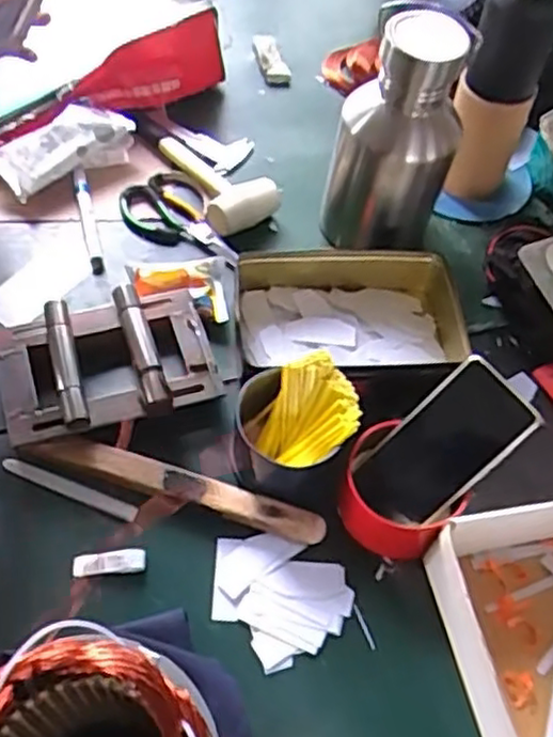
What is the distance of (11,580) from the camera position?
61.4 centimetres

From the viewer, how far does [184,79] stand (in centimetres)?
98.4

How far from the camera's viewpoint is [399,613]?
62.4 centimetres

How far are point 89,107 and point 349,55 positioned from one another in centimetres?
39.0

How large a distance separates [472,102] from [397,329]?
26.5 centimetres

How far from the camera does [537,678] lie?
1.954 ft

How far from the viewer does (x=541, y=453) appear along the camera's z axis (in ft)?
2.462

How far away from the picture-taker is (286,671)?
588 mm

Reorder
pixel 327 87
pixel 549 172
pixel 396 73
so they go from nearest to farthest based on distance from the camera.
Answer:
pixel 396 73
pixel 549 172
pixel 327 87

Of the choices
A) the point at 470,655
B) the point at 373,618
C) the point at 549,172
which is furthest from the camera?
the point at 549,172

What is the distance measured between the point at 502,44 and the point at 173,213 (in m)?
0.400

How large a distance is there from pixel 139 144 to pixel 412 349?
0.444m

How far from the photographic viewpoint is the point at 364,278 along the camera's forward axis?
796 mm

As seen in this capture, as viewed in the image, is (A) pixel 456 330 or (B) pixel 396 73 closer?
(B) pixel 396 73

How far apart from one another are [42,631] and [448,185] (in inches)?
27.35

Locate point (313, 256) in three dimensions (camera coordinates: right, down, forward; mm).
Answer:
(38, -117, 773)

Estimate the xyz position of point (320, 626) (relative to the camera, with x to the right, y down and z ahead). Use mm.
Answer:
(37, 215, 609)

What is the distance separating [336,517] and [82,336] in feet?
1.000

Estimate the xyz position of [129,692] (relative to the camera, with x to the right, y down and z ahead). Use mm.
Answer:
(-87, 193, 432)

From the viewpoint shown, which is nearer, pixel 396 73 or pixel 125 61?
pixel 396 73

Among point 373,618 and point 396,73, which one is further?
point 396,73

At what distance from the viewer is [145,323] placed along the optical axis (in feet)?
2.421

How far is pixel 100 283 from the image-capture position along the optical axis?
80.8 centimetres
